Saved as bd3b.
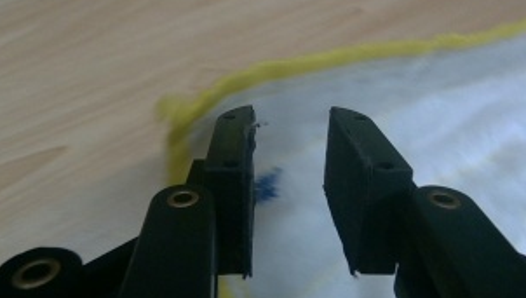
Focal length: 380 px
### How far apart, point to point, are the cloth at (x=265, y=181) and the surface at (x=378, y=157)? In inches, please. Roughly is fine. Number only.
4

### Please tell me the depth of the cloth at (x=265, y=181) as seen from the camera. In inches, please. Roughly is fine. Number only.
6

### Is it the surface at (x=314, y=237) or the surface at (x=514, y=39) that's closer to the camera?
surface at (x=314, y=237)

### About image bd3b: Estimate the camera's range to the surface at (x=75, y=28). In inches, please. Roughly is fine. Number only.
8

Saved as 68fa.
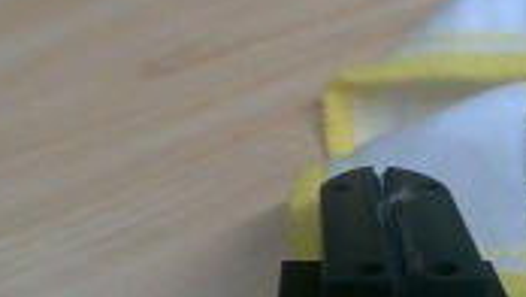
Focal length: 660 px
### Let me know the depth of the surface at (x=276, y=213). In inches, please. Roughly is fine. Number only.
6

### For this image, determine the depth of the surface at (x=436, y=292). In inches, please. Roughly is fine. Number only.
3

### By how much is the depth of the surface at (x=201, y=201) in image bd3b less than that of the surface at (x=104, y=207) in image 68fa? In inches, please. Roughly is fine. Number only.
3

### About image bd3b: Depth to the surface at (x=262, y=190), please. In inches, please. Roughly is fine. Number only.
6

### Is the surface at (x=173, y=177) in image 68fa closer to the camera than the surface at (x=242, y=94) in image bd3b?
Yep.

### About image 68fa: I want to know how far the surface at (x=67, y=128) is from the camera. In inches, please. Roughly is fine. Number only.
7

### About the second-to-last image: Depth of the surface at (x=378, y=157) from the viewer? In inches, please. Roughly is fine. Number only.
3

